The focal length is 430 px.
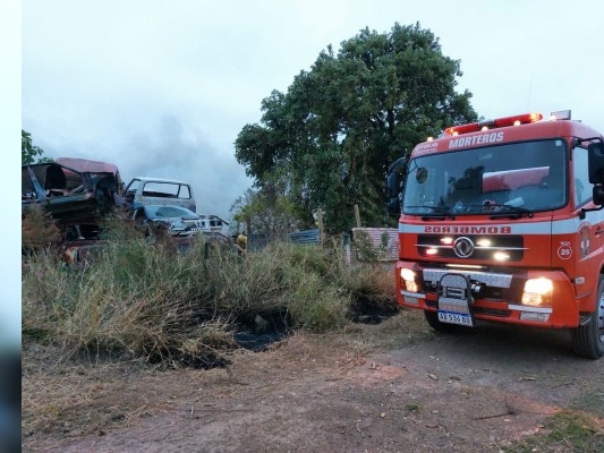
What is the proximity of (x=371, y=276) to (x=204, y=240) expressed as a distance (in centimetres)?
304

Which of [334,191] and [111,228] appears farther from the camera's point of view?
[334,191]

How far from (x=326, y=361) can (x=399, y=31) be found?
15.3 meters

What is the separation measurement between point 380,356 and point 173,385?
2.33 m

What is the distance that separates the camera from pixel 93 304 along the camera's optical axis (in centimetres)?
497

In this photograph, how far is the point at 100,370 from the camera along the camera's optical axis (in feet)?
14.2

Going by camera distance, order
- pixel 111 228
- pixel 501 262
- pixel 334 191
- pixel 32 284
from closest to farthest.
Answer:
pixel 501 262, pixel 32 284, pixel 111 228, pixel 334 191

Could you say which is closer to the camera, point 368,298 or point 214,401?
point 214,401

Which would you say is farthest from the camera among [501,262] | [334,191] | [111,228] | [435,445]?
[334,191]

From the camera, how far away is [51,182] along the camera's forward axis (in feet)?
28.9

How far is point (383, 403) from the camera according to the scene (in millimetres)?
3664

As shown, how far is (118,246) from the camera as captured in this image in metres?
6.59

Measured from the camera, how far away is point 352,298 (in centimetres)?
765

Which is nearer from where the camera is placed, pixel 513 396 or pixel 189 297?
pixel 513 396

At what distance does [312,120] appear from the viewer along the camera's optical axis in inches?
630

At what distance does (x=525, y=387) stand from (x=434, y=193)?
2.30 meters

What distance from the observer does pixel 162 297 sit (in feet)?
18.0

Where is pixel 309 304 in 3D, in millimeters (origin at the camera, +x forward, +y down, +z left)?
(6264, 1124, -120)

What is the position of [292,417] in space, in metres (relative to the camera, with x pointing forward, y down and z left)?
(3.38, 1.49, 0.07)

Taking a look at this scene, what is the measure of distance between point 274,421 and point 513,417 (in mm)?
1901

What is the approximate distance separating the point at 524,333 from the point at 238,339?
12.8 ft

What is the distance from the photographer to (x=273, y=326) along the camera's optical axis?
625cm

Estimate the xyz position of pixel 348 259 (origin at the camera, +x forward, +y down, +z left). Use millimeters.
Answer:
(8269, 642, -899)
